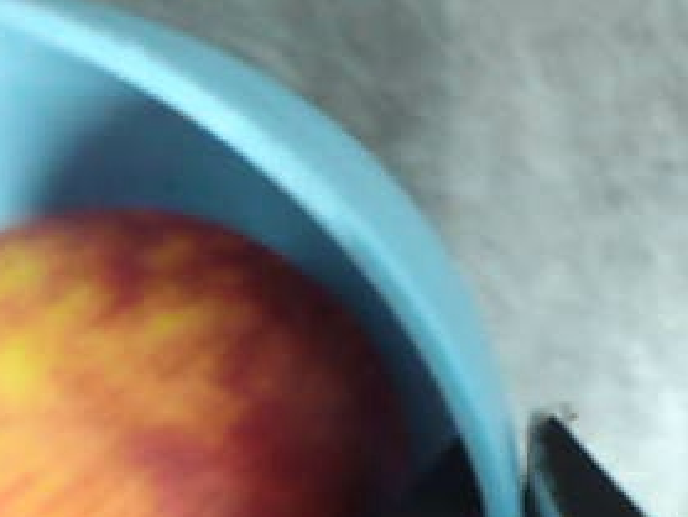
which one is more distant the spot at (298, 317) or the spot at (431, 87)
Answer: spot at (431, 87)
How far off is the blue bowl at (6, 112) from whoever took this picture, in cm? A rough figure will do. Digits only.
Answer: 14
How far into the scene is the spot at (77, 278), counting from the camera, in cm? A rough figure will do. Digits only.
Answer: 12
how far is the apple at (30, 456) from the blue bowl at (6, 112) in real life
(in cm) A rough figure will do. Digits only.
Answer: 5
